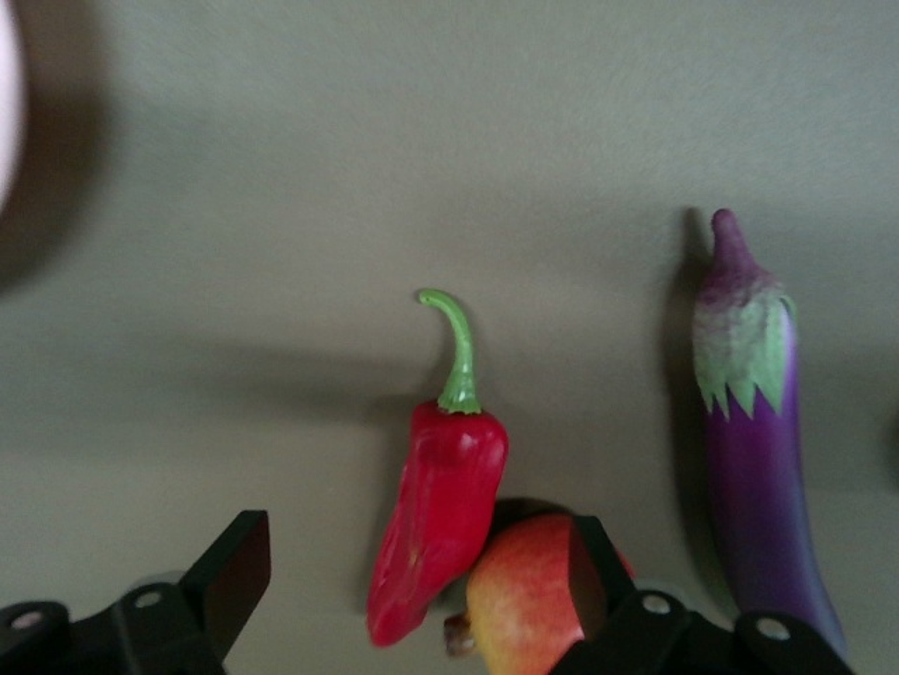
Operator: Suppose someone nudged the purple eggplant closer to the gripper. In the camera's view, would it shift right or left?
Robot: Left.
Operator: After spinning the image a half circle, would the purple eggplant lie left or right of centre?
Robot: Left.
